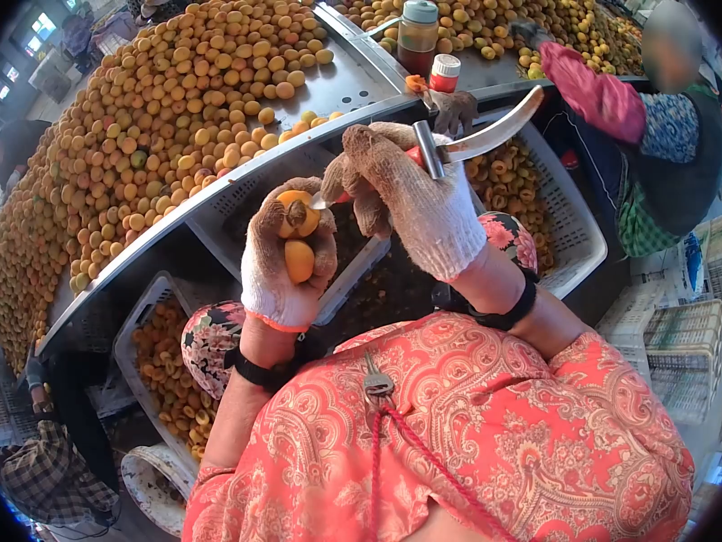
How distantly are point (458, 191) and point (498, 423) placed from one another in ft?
0.51

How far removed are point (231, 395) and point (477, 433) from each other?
232 millimetres

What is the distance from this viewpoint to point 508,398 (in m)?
0.16

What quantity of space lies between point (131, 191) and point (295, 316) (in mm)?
545

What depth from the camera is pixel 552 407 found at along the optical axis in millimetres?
142

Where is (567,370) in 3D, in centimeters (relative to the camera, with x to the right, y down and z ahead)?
(18.8, 9.1, 18.8)

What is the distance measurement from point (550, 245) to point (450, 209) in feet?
2.76

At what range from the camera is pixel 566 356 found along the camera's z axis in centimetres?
20.4

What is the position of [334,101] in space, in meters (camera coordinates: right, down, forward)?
(-0.056, -0.355, 0.501)

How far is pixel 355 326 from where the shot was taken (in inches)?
32.06

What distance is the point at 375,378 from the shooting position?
231 mm

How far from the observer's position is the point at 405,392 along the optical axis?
0.20 m

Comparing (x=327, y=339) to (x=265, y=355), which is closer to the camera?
(x=265, y=355)

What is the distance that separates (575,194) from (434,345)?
73.2 cm

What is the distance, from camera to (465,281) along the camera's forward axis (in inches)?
7.40

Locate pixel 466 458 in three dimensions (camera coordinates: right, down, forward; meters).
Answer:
(0.069, 0.123, 0.141)

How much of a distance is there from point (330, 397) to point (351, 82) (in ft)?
2.04

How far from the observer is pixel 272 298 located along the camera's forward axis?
0.743 feet

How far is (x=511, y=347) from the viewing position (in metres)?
0.20
